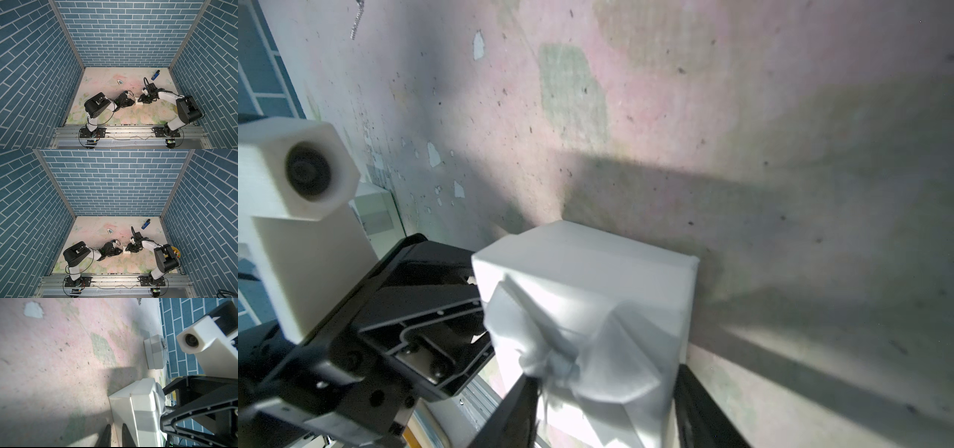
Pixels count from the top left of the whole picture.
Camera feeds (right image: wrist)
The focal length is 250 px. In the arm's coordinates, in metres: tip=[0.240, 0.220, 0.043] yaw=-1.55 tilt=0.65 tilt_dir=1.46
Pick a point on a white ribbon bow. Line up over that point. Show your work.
White ribbon bow: pixel (616, 361)
Spot straight below the gripper: (600, 376)
Error right in the picture: about 0.013 m
Error up in the picture: about 0.024 m
Picture right, in the arm's axes = (cos(yaw), sin(yaw)) = (cos(-1.55), sin(-1.55)) = (0.021, -1.000)
Picture up, in the arm's axes = (-sin(yaw), cos(yaw)) = (1.000, 0.021)
Move = error right * picture right + error up * picture up = 0.013 * (0.021, -1.000) + 0.024 * (1.000, 0.021) = (0.024, -0.012) m
Target = tip + move = (0.240, 0.220) + (0.024, -0.012) = (0.264, 0.208) m
Distance to move = sqrt(0.024^2 + (-0.012)^2) = 0.027 m
Lined up before the move (within 0.02 m)? 0.027 >= 0.02, so no
